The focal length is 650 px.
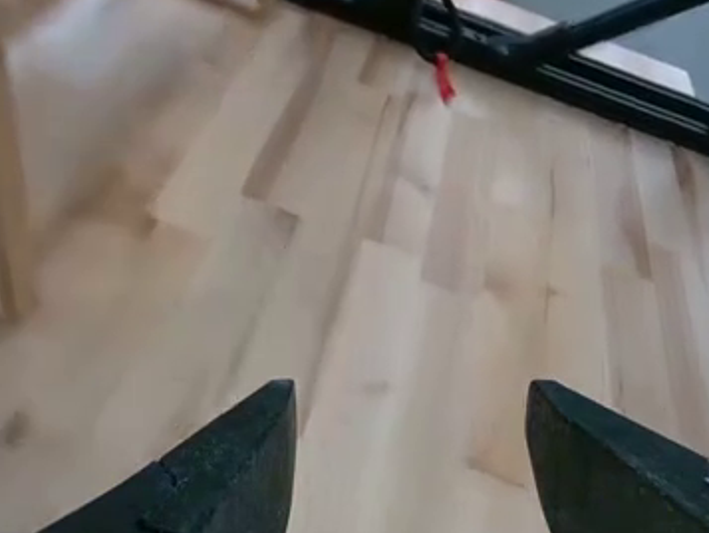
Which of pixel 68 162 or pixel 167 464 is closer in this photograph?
pixel 167 464

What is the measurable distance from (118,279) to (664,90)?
585mm

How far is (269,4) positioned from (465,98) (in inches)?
7.69

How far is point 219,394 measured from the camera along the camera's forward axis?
1.074 ft

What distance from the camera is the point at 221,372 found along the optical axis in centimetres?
33.6

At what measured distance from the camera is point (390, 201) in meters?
0.47

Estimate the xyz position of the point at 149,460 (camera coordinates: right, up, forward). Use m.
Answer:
(-0.096, -0.090, 0.296)

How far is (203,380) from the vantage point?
33.0cm

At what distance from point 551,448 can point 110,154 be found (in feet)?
1.28

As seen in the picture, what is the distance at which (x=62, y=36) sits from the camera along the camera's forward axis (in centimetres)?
48.8

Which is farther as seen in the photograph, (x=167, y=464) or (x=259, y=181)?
(x=259, y=181)

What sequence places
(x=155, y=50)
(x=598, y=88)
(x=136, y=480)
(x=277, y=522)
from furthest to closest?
(x=598, y=88) > (x=155, y=50) > (x=277, y=522) > (x=136, y=480)

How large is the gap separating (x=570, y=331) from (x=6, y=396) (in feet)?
1.10

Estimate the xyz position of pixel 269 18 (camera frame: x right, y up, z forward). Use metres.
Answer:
(-0.077, 0.221, 0.587)

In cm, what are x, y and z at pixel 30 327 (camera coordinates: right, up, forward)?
(-16.4, -3.1, 32.3)

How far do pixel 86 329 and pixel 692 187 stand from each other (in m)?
0.54

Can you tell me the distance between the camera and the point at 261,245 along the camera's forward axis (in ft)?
1.32

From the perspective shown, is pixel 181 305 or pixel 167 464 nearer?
pixel 167 464

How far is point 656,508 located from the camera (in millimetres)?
67

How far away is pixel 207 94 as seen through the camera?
48.8 cm

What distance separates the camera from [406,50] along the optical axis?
61.8 centimetres

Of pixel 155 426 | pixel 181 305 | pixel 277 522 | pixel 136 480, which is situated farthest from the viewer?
pixel 181 305
